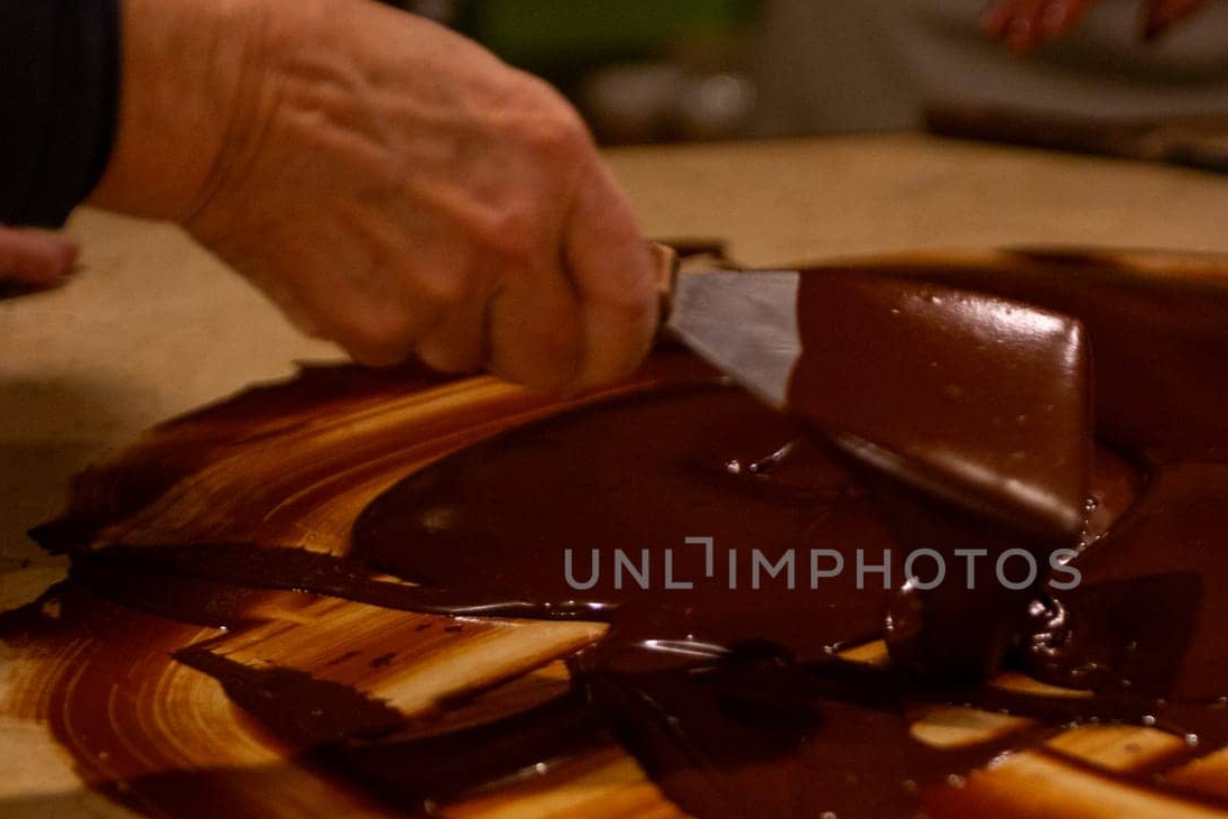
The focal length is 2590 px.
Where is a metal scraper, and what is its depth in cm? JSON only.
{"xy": [911, 383], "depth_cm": 77.4}
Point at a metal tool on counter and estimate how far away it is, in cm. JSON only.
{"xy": [1216, 162], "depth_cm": 117.9}
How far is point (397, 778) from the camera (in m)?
0.75
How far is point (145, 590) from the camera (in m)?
0.83
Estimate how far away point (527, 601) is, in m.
0.82
